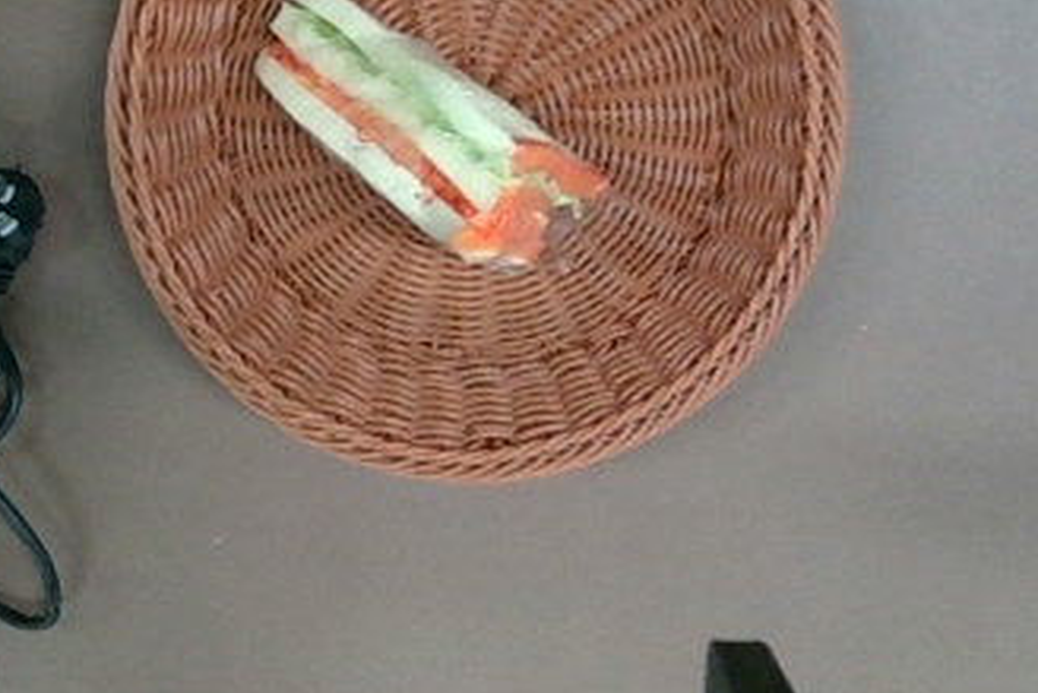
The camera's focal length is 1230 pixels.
In a largest-first ranking, would it be wrong to place the round reddish-brown wicker basket located at (754, 251) ahead of the triangular white-bread sandwich located at (428, 124)? Answer: no
If I add a logo on one half, which half makes it overlap the part of the round reddish-brown wicker basket located at (754, 251), left or right? Answer: right
